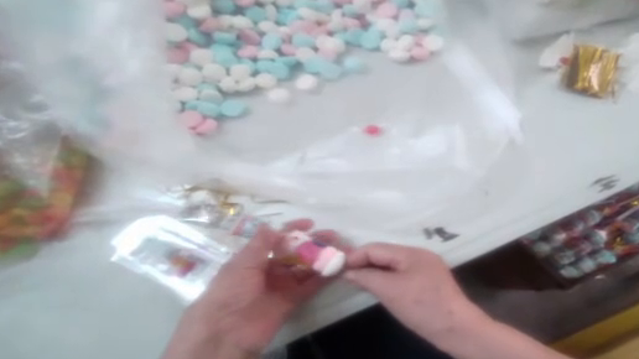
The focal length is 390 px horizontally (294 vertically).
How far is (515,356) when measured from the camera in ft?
0.833

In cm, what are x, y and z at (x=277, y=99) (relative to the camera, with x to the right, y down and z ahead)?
(-4.7, -12.7, 48.7)

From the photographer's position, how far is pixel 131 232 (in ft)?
1.461

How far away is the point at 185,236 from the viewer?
43.2 cm

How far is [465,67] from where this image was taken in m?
0.452

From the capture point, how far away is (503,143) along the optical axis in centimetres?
37.8

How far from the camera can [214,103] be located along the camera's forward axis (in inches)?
19.35

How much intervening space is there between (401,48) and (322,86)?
0.119 m

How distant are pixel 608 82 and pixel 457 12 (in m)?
0.215

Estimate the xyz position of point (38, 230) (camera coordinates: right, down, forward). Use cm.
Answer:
(-27.9, 6.7, 46.4)

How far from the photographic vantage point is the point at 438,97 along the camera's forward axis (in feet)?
1.465

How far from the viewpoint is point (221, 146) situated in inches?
18.26

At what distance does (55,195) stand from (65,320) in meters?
0.168

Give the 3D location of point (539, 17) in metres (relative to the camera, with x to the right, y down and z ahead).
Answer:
(0.265, -0.261, 0.430)

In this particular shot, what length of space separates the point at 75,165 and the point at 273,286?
11.20 inches

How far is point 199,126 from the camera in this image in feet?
1.588
